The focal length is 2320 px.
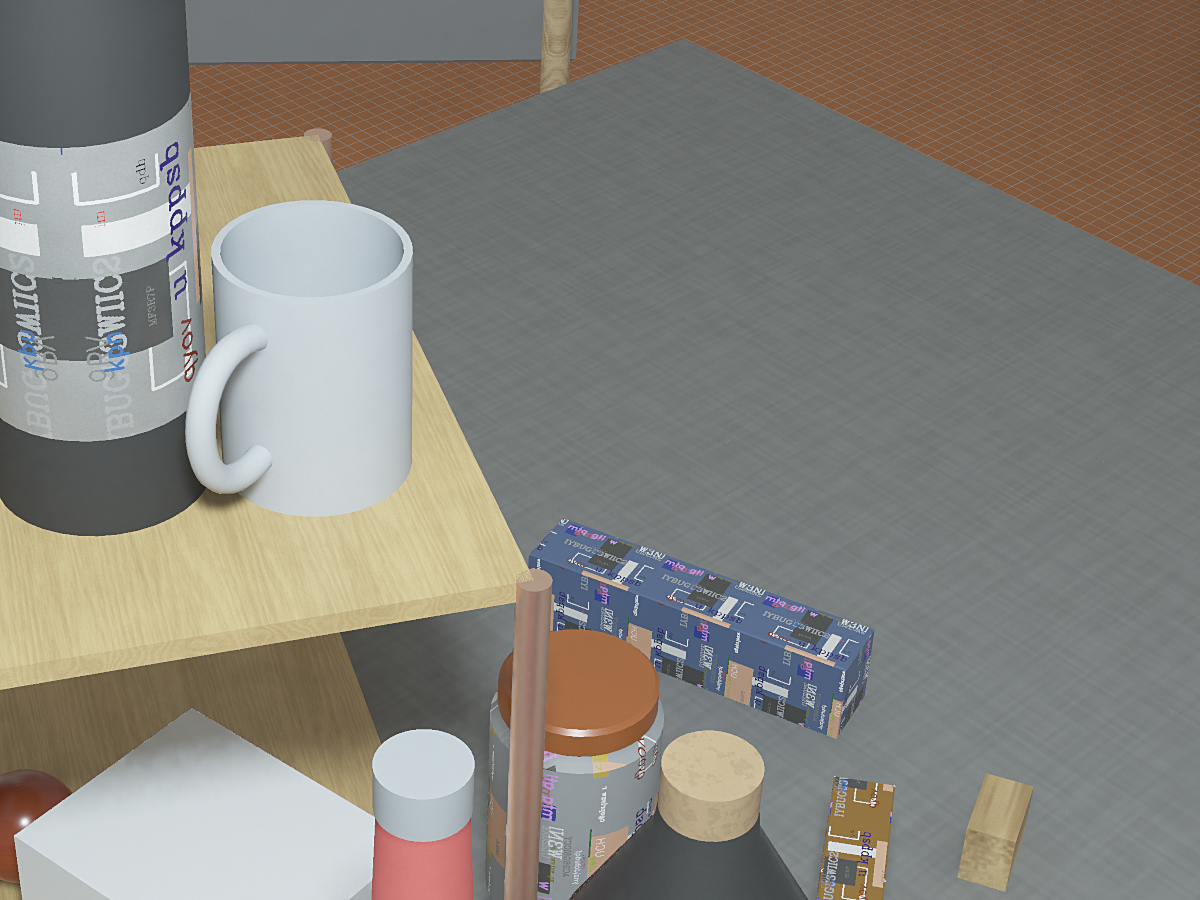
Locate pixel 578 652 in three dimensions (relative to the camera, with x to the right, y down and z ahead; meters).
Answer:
(-0.009, 0.087, 0.998)

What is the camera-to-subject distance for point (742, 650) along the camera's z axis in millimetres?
1145

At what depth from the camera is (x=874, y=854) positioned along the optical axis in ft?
3.230

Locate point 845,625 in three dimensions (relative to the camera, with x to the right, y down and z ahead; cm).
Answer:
(12.1, 8.7, 114.7)

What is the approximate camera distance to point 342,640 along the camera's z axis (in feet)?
3.858

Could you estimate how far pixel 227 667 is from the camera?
3.789 ft

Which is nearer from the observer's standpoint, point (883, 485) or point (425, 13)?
point (883, 485)

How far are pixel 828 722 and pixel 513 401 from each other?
1.074 feet

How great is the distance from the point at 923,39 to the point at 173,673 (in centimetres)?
294.3

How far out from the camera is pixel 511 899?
87.3 cm

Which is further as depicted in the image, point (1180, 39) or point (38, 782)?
point (1180, 39)

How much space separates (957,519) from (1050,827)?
24.3 centimetres

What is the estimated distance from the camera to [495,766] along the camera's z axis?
3.259ft

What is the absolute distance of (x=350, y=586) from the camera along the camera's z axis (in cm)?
78.3

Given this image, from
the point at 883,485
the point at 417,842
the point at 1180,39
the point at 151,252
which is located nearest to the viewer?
the point at 417,842

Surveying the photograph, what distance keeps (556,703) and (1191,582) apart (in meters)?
0.451

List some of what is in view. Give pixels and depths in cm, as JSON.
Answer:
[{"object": "jar", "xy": [581, 759], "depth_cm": 96.7}, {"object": "block", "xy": [995, 832], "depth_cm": 105.3}]

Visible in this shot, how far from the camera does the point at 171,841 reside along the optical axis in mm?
974
